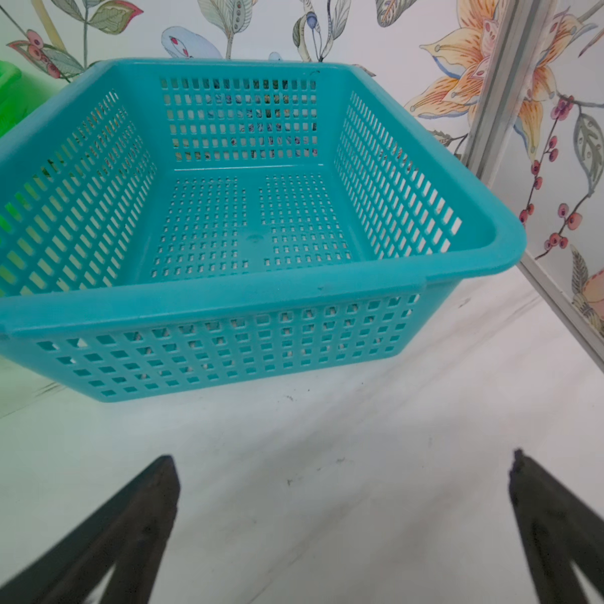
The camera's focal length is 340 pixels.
For this image, determine the depth of the perforated blue basket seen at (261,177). (Unit: inches) Number only. -> 15.6
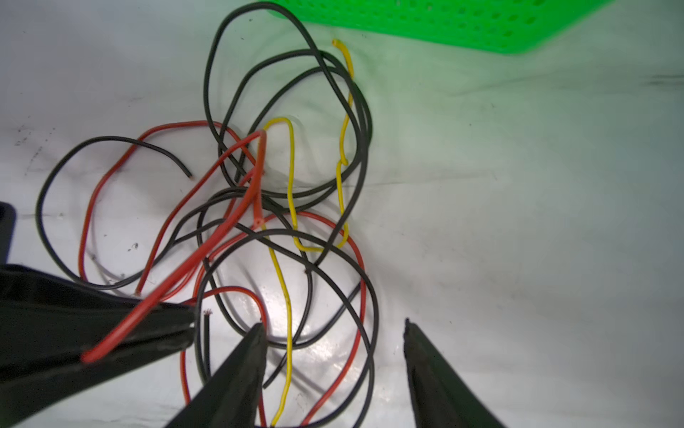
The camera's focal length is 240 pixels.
For this image, determine the depth of the green basket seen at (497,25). (Unit: inches) Number only. -> 4.5
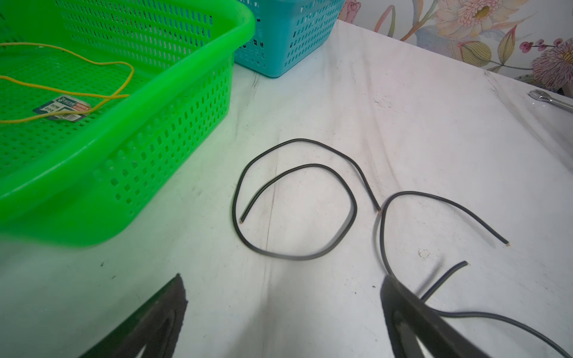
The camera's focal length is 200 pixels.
For this image, determine the depth of the perforated blue basket seen at (295,24). (Unit: inches) Number only. -> 9.6
